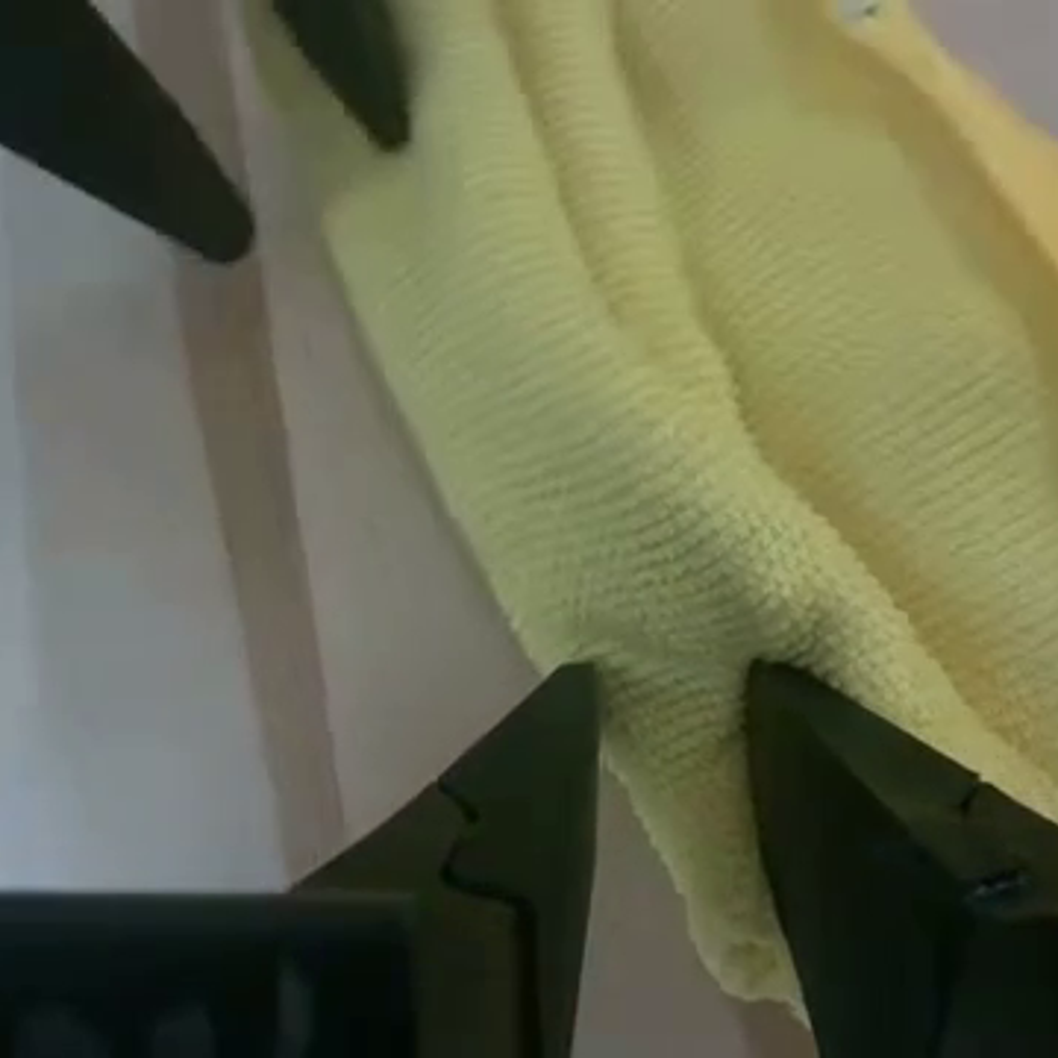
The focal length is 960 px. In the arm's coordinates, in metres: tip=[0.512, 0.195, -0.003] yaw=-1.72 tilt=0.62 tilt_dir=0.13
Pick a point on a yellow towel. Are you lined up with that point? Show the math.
Yellow towel: pixel (868, 415)
Spot straight below the gripper: (672, 696)
Gap right in the picture ≈ 0.024 m
Gap up in the picture ≈ 0.033 m
Picture right, in the arm's axes = (cos(yaw), sin(yaw)) = (cos(-1.72), sin(-1.72)) = (-0.149, -0.989)
Picture up, in the arm's axes = (-sin(yaw), cos(yaw)) = (0.989, -0.149)
Move = gap right × picture right + gap up × picture up = 0.024 × (-0.149, -0.989) + 0.033 × (0.989, -0.149) = (0.029, -0.029) m
Target = tip + move = (0.512, 0.195) + (0.029, -0.029) = (0.541, 0.166) m
Length of the move = √(0.029² + (-0.029)²) = 0.041 m
Lined up (within 0.02 m)? 0.041 ≥ 0.02, so no
